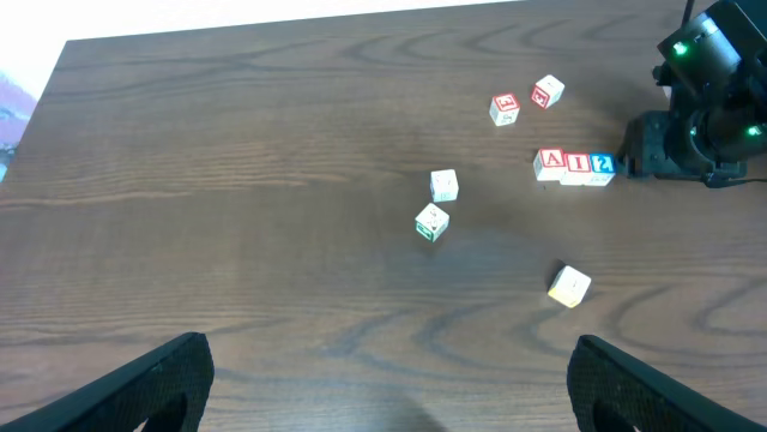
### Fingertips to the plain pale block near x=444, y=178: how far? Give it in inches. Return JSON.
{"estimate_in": 16.2}

